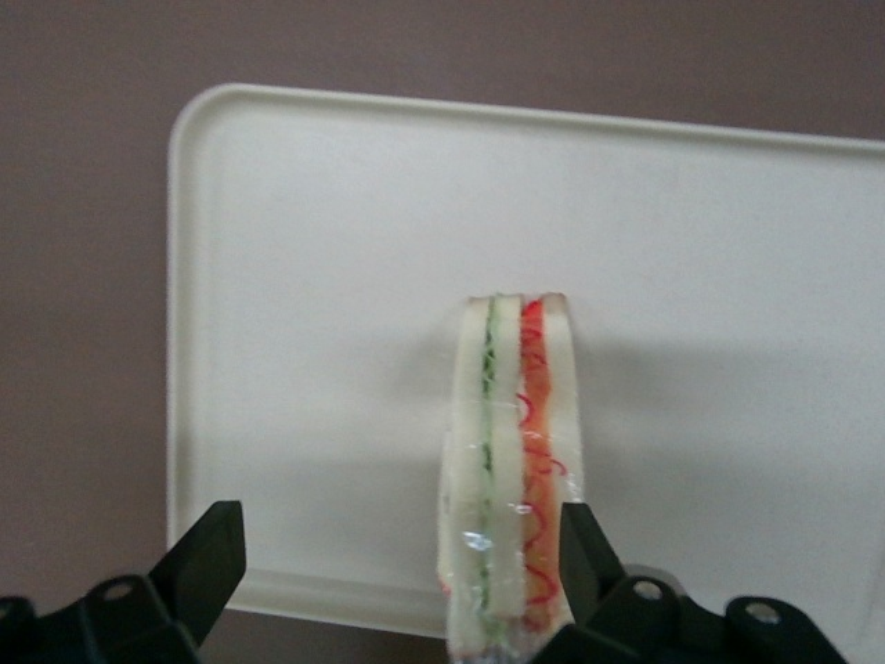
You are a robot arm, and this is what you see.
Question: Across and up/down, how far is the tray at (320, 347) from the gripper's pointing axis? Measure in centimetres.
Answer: Left 5.1 centimetres, up 3.0 centimetres

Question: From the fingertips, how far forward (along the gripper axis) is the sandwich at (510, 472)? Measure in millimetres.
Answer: Approximately 37 millimetres

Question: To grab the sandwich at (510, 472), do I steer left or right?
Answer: Right

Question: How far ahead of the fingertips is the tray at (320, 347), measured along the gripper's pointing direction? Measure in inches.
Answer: Approximately 4.5 inches

